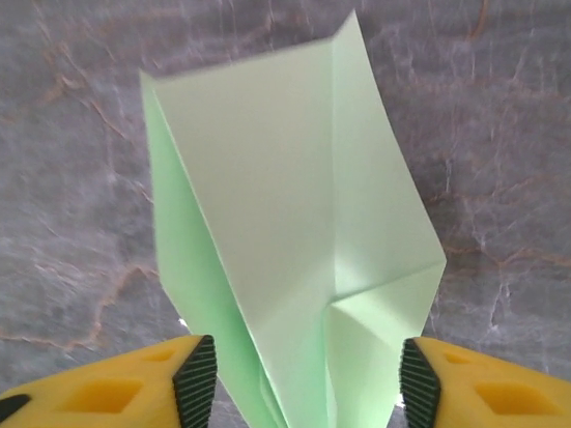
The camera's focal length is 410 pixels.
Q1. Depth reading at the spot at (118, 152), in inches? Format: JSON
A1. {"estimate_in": 7.4}

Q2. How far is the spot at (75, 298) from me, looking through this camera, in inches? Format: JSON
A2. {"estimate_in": 7.8}

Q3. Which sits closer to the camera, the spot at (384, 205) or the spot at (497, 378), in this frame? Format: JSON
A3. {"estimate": "spot at (497, 378)"}

